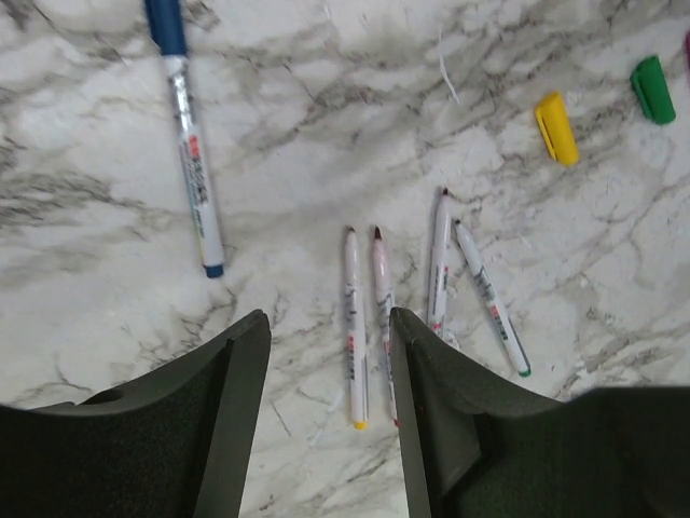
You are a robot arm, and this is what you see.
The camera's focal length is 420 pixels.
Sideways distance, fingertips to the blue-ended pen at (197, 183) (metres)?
Estimate: 0.061 m to the left.
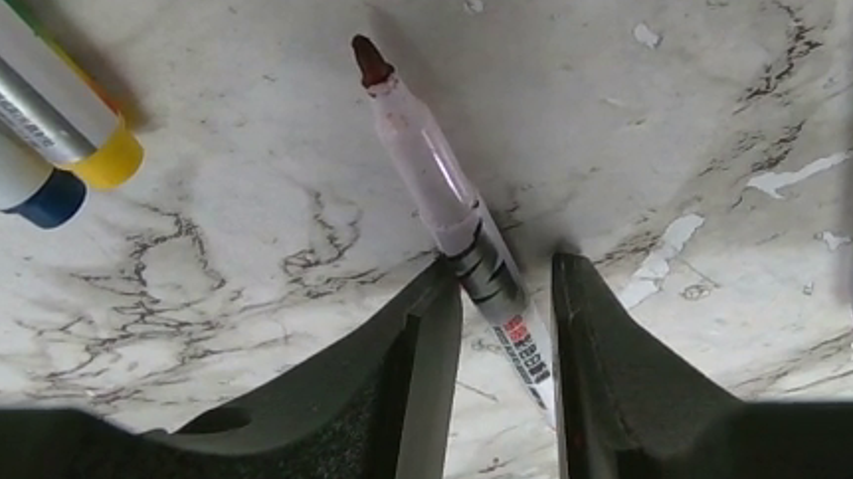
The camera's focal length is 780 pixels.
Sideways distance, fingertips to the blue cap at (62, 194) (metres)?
Estimate: 0.061 m to the left.
